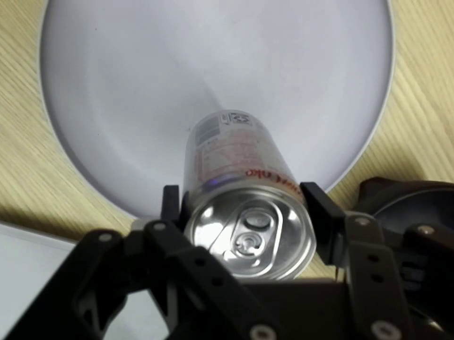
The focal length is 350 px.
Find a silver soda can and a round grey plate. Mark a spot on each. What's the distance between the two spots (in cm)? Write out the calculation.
Silver soda can: pixel (250, 225), depth ≈ 14.1 cm
Round grey plate: pixel (151, 63), depth ≈ 26.9 cm
Difference across the image ≈ 11.7 cm
Depth difference = 26.9 - 14.1 = 12.8 cm
Straight-line distance = √(difference across the image² + depth difference²) = √(11.7² + 12.8²) = 17.3 cm
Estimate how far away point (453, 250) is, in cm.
10.7
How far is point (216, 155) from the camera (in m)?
0.163
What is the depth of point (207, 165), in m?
0.158
